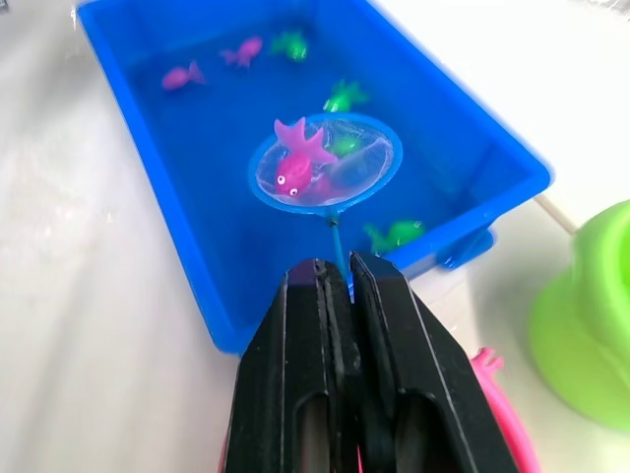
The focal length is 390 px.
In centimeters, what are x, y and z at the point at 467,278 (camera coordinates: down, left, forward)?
(3.0, -10.0, 25.2)

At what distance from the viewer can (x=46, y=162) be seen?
0.329m

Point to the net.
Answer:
(325, 162)

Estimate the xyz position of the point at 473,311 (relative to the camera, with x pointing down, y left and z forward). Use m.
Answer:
(0.049, -0.099, 0.241)

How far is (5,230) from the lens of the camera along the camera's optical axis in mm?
296

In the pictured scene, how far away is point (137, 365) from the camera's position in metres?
0.244

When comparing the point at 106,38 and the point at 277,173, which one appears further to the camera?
the point at 106,38

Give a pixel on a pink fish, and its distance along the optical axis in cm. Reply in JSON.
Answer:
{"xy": [295, 162], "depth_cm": 20.2}

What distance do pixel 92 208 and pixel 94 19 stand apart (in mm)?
147

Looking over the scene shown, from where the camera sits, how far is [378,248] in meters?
0.246

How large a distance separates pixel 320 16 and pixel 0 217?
0.314 meters

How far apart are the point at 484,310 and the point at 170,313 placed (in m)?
0.205

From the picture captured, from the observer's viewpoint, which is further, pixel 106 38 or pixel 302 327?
pixel 106 38

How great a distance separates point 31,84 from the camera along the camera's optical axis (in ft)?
1.243

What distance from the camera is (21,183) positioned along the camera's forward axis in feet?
1.043

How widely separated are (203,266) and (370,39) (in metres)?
0.211

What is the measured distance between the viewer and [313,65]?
1.102 feet

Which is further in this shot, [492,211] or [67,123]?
[67,123]

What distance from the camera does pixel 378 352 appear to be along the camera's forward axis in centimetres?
6.2
